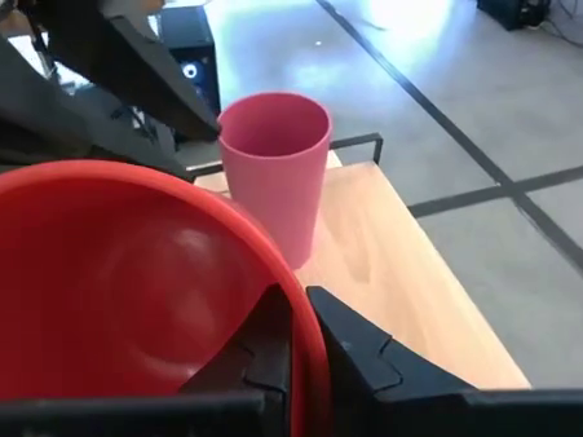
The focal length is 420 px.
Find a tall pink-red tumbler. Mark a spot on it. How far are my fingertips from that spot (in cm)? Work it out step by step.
Where the fingertips would meet: at (307, 304), depth: about 10.9 cm
Tall pink-red tumbler: at (275, 123), depth: about 32.0 cm
Ahead = object depth - fingertip depth = 32.0 - 10.9 = 21.1 cm
Right of the fingertips: about -0.4 cm
Down from the fingertips: about -10.1 cm
Distance = sqrt(ahead^2 + right^2 + down^2) = sqrt(21.1^2 + (-0.4)^2 + (-10.1)^2) = 23.4 cm
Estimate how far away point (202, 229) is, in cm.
14.2
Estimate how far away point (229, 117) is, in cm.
29.7
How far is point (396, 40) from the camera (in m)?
2.762
